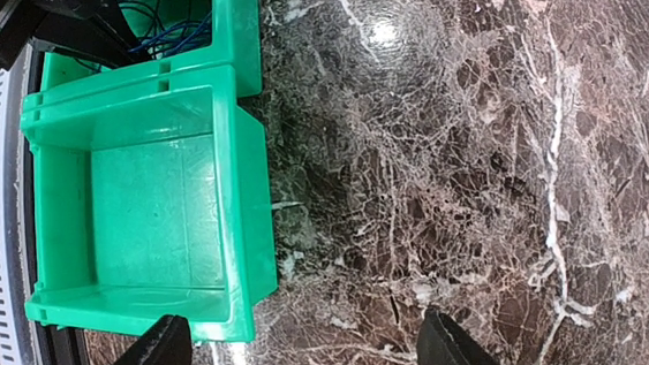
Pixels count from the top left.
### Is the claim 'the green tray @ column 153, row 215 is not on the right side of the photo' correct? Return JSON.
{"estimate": "yes"}

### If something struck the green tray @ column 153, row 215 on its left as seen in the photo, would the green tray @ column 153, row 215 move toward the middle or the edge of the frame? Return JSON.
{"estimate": "the middle"}

